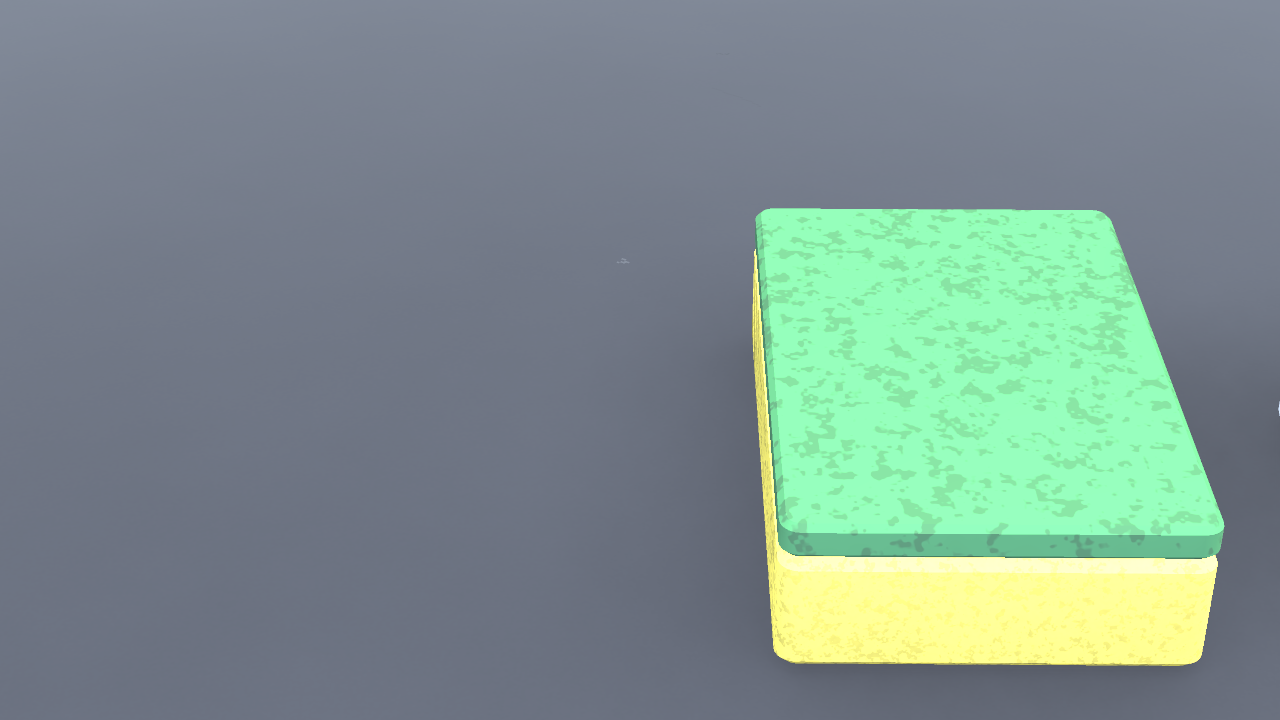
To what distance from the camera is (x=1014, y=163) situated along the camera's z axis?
0.475 meters

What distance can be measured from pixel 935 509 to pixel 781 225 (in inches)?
3.54

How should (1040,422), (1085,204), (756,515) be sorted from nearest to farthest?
(1040,422)
(756,515)
(1085,204)

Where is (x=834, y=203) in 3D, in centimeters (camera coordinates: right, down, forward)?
(4.1, -3.3, 45.9)

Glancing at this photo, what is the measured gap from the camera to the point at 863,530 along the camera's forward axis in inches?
12.39

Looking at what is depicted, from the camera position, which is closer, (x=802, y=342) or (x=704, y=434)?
(x=802, y=342)

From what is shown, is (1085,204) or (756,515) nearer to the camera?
(756,515)

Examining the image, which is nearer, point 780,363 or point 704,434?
point 780,363

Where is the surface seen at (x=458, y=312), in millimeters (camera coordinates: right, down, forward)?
(-35, -9, 420)

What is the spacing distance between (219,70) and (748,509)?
8.46 inches

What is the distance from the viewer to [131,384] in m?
0.398

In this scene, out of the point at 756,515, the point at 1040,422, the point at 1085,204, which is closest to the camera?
the point at 1040,422

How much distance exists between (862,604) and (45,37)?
301mm

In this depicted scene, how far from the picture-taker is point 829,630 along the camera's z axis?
0.324 meters

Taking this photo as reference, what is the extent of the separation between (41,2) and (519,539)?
0.265 m

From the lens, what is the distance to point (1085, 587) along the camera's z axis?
12.58 inches

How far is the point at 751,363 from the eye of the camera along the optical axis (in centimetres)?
40.4

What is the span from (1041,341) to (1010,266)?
25mm

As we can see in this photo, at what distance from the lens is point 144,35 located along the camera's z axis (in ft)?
1.753

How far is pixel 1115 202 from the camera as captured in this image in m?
0.459

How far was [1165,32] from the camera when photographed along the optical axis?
53.7cm

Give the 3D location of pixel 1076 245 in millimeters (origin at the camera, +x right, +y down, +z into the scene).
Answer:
(78, -20, 387)

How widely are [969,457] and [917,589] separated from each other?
0.023 m
